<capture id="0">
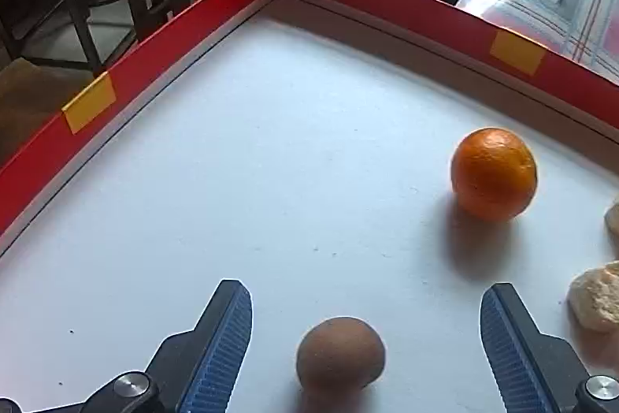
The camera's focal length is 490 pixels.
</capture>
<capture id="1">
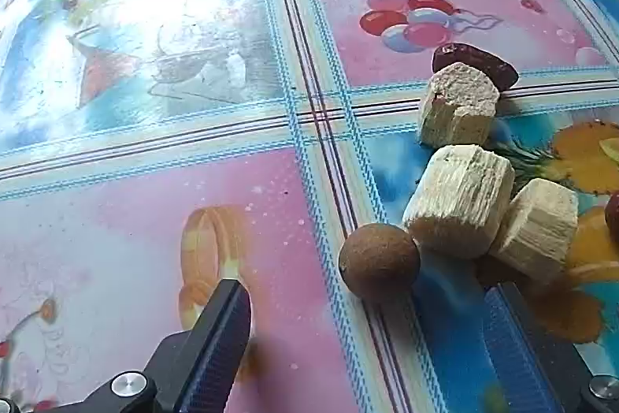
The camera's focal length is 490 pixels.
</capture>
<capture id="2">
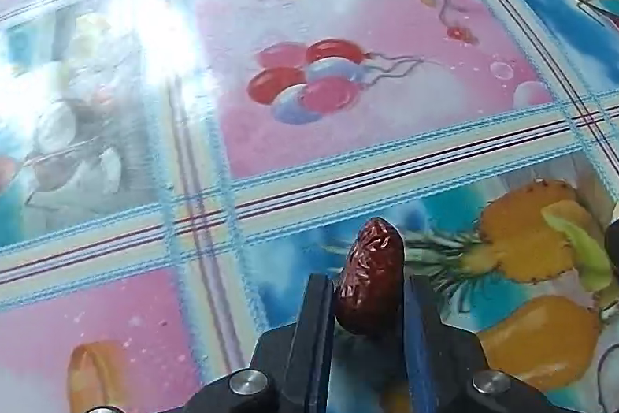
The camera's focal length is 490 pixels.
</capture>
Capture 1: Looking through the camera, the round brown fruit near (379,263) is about 12.4cm away.
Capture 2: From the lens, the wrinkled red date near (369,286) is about 11.8cm away.
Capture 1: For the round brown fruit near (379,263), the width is 2.2cm.
